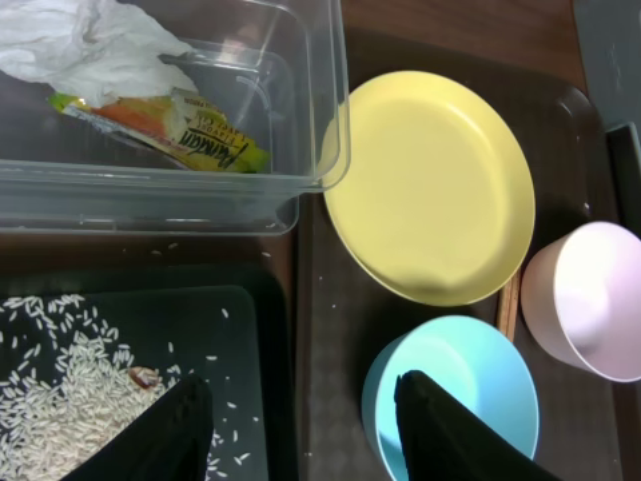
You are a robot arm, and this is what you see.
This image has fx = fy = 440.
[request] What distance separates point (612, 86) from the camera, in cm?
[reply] Close to 42.9 centimetres.
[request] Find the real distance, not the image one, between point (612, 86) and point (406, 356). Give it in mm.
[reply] 342 millimetres or so.
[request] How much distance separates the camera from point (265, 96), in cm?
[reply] About 31.4 centimetres from the camera.
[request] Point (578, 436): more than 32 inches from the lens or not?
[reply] no
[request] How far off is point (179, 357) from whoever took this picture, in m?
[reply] Its depth is about 0.265 metres.
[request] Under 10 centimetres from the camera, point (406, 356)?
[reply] no
